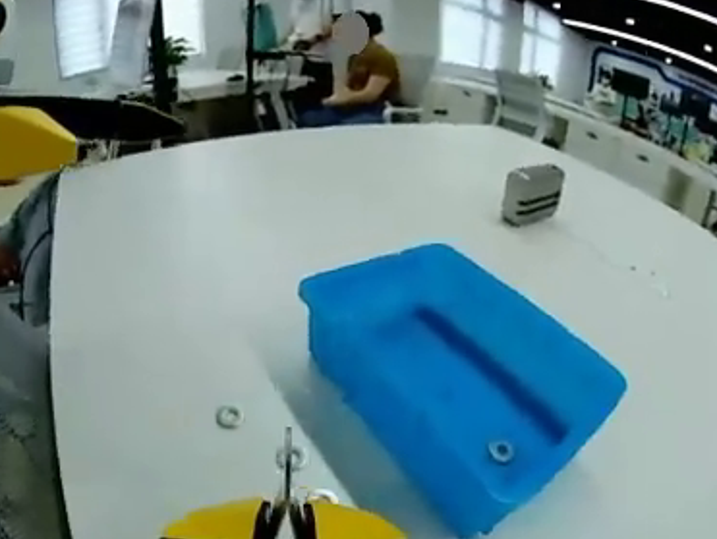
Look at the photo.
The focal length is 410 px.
Is point (327, 141) nearer to the camera than point (227, 462), or the other way round?
A: point (227, 462)
B: point (327, 141)
Answer: A
Depth reading at point (561, 518)?
A: 16.8 centimeters
B: 10.6 centimeters
C: 26.7 centimeters
D: 6.7 centimeters
Answer: A
Guess how far point (395, 180) is from the lens.
A: 34.2 centimeters
B: 20.1 centimeters
C: 98.4 centimeters
D: 58.0 centimeters
Answer: D
From where the camera stands, is point (113, 342) or point (10, 60) closer?
A: point (113, 342)
B: point (10, 60)
Answer: B
Find the distance between point (6, 35) and the camera.
A: 29.6 centimeters
B: 13.8 centimeters
C: 135.8 centimeters
D: 63.4 centimeters
Answer: B
